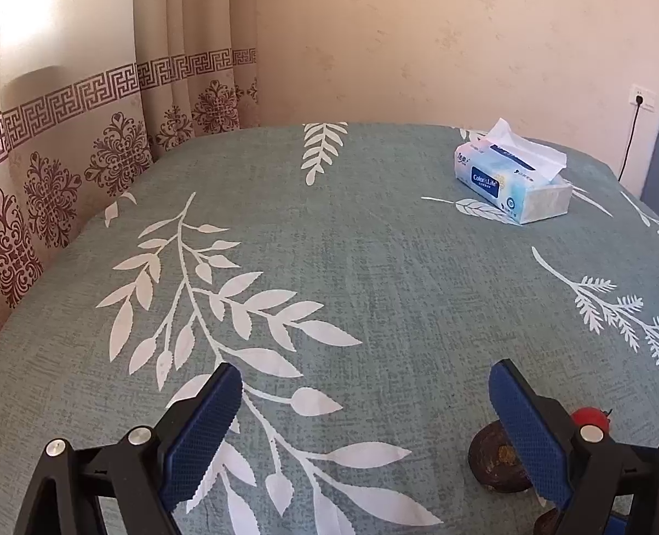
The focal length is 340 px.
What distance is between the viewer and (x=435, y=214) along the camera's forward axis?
1.057 feet

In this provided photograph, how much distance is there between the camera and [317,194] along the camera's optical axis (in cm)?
36.2

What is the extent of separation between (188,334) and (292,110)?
99.8cm

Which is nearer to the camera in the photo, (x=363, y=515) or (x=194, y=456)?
(x=194, y=456)

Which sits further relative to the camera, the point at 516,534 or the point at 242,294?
the point at 242,294

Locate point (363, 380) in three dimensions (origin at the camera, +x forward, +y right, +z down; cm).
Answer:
(19.0, 1.9, 6.6)

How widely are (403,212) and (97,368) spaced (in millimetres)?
303

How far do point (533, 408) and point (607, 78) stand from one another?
1.46 meters

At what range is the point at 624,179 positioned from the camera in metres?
1.04

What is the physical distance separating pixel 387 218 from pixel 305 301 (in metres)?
0.13

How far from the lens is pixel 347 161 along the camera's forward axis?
1.370 ft

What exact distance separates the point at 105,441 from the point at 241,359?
0.11m

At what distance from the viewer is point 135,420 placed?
16.5 cm

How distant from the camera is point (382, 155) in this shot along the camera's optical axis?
42.6cm

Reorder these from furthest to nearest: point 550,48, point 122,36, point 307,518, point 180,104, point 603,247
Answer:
point 550,48 > point 180,104 > point 122,36 > point 603,247 > point 307,518

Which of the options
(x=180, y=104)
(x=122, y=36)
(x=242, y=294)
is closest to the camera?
(x=242, y=294)

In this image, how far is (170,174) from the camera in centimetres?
41.6

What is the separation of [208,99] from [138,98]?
0.27m

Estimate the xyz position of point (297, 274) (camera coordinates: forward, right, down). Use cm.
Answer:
(26.3, -2.5, 0.5)

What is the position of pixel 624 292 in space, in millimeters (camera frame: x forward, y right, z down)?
(225, 273, 23)

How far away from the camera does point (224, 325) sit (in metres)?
0.23

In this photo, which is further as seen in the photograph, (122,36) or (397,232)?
(122,36)

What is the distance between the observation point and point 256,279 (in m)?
0.26
